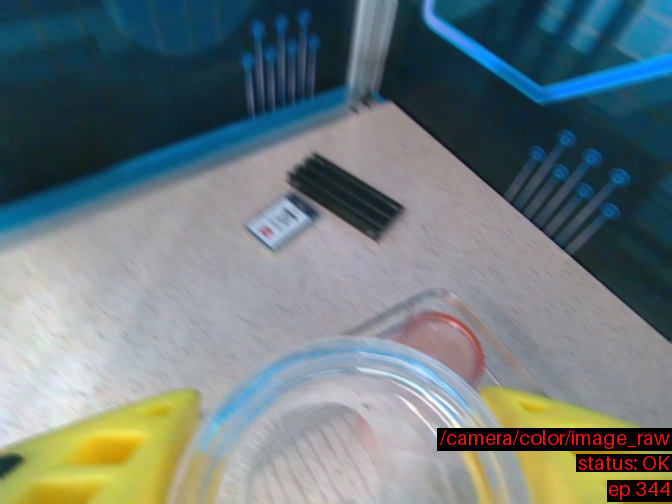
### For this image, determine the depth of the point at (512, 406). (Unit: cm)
8 cm

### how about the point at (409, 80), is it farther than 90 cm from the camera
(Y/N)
N

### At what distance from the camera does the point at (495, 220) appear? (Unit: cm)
57 cm

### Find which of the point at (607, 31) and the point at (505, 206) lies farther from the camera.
the point at (505, 206)

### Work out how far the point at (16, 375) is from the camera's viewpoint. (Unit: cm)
39 cm

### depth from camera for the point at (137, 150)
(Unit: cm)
56 cm

